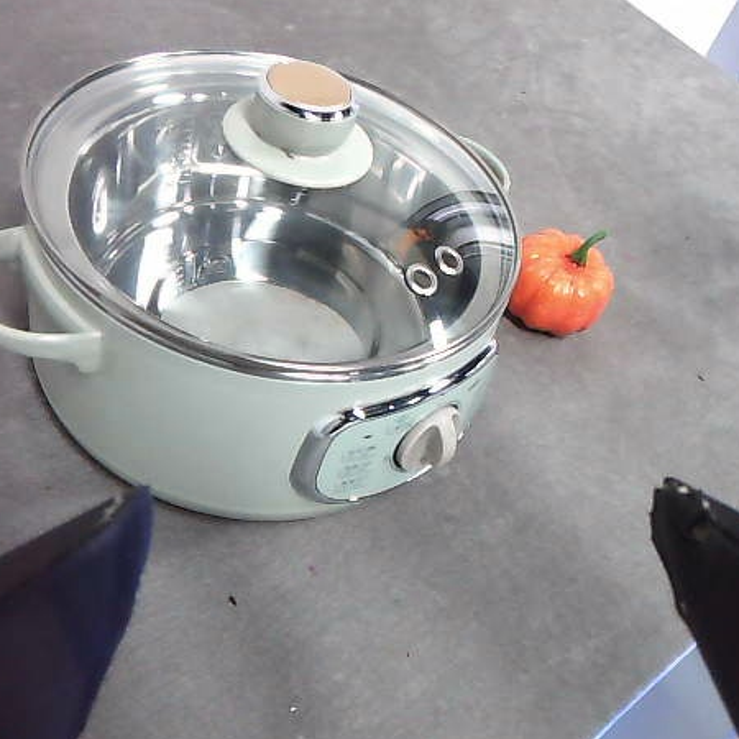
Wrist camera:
lateral delta fingertips to the pot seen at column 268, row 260
Reply in plain English. -> The left-right offset of the pot with respect to the end effector is 9.1 cm left.
Is the pot still farther away than 50 cm along the line the tool tip is pointing? True or false? -> False.
Is the knob seen at column 429, row 444 within 4 cm of the gripper's line of approach? True or false? -> False.
The orange pumpkin is how far from the camera? Reply in plain English. -> The camera sees the orange pumpkin at a depth of 52.7 cm.
Lateral shift needed to align the end effector with the orange pumpkin? Reply in plain English. -> Compared with the fingertips, the orange pumpkin sits off to the side by 11.2 cm right.
